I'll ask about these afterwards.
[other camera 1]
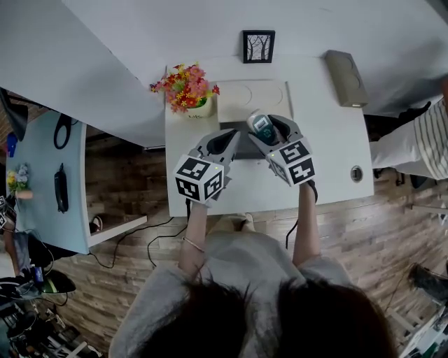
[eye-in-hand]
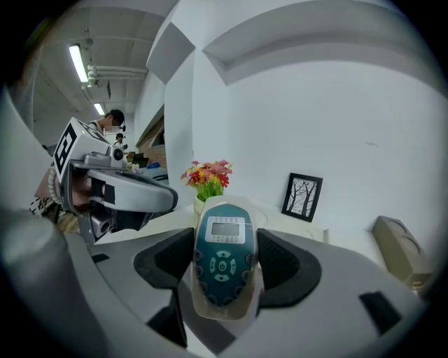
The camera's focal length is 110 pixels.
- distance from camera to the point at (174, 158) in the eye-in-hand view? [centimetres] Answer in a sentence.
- From where the picture was taken, the point at (174, 158) in the eye-in-hand view is about 56.8 centimeters away.
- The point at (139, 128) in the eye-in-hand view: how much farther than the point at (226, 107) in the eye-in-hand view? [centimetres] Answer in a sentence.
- The point at (139, 128) in the eye-in-hand view is farther from the camera than the point at (226, 107) in the eye-in-hand view by 150.6 centimeters.
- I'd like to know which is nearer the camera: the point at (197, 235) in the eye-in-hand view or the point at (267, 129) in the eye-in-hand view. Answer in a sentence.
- For the point at (197, 235) in the eye-in-hand view versus the point at (267, 129) in the eye-in-hand view, closer to the camera is the point at (197, 235) in the eye-in-hand view.
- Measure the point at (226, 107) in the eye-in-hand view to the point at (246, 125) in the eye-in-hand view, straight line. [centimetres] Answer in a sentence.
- The point at (246, 125) in the eye-in-hand view lies at a distance from the point at (226, 107) in the eye-in-hand view of about 15.5 centimeters.
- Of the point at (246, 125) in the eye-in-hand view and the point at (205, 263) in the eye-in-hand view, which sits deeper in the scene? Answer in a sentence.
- Of the pair the point at (246, 125) in the eye-in-hand view and the point at (205, 263) in the eye-in-hand view, the one farther out is the point at (246, 125) in the eye-in-hand view.
